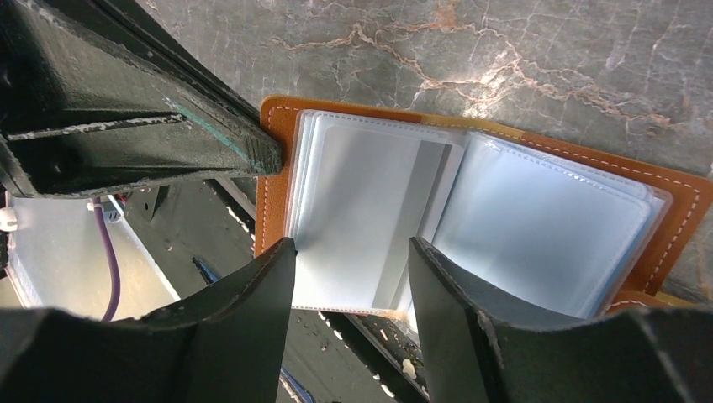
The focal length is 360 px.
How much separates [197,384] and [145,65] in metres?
0.092

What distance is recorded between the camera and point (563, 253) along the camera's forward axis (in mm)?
122

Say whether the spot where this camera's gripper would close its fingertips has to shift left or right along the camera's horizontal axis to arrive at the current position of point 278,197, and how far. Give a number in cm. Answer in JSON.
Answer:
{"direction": "left", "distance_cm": 2.9}

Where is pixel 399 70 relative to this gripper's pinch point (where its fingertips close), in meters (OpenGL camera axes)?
(0.022, 0.078, -0.019)

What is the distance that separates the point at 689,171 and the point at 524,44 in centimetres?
7.0

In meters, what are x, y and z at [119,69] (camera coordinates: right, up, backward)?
(-0.070, 0.040, -0.108)

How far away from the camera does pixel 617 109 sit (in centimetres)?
12.4

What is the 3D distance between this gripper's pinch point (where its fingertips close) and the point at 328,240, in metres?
0.010

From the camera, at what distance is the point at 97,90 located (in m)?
0.112

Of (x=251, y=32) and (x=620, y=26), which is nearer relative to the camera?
(x=620, y=26)

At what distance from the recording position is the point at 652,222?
0.359ft

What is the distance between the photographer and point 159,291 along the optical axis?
1.110ft

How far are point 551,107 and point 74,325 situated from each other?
150mm

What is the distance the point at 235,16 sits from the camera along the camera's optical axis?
225 mm

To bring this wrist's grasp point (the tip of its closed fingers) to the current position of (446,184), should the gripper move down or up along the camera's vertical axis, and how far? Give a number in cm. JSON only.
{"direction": "up", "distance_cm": 2.4}

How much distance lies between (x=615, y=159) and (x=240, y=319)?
127 mm

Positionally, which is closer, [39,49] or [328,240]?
[39,49]

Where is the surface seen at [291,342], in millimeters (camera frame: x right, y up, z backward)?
(-42, -93, -243)

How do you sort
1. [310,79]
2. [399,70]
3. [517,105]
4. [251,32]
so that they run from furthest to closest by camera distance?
1. [251,32]
2. [310,79]
3. [399,70]
4. [517,105]

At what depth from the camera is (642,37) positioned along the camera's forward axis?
118mm

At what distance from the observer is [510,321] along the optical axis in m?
0.063

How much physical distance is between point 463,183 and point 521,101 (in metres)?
0.039

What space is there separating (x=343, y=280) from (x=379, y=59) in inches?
4.14

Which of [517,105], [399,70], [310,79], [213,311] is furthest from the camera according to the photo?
[310,79]

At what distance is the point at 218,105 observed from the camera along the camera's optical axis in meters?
0.119

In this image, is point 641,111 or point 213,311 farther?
point 641,111

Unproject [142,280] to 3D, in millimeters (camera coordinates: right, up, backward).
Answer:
(-208, -76, -354)
